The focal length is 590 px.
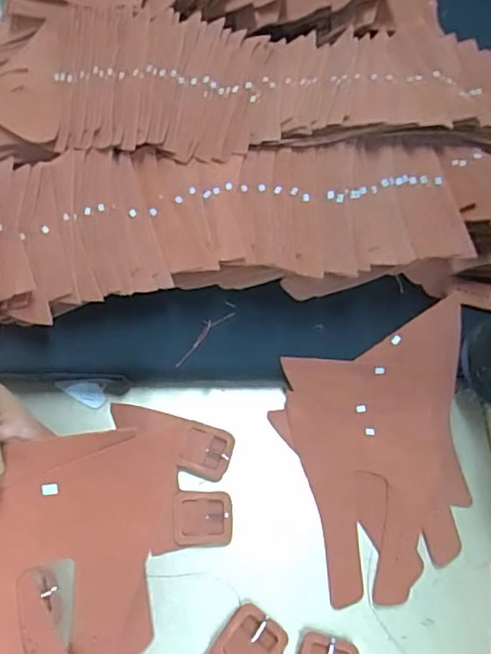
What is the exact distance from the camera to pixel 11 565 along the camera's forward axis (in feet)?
0.96

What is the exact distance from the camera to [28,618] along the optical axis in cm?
29.1

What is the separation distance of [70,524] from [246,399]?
0.28m

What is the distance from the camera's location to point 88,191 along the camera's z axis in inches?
22.75

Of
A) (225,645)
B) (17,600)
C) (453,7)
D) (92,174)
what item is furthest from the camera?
(453,7)

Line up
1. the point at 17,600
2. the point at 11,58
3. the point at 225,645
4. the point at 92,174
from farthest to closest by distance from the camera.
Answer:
the point at 11,58 → the point at 92,174 → the point at 225,645 → the point at 17,600

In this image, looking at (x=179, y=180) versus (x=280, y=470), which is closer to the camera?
(x=280, y=470)

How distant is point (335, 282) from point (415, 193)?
0.11 m

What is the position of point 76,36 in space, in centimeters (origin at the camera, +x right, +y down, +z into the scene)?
(-17.7, -30.1, 63.5)

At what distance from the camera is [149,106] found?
24.42 inches

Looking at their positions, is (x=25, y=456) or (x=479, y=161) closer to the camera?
(x=25, y=456)

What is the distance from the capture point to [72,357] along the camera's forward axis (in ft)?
1.76

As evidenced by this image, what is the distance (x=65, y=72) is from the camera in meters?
0.63

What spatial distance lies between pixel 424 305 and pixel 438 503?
0.604 ft

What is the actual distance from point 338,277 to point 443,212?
0.363 ft

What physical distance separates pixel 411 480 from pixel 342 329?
15.3 cm

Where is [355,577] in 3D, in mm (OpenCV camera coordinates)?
(95, 218, 498)

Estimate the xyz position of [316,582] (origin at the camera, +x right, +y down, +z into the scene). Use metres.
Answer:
(0.062, 0.223, 0.496)

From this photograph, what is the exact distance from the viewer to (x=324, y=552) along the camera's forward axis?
20.07 inches

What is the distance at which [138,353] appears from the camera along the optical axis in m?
0.54

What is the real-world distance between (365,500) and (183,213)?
31.6 cm

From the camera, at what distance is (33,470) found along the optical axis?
0.31 metres

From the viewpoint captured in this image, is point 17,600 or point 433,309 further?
point 433,309
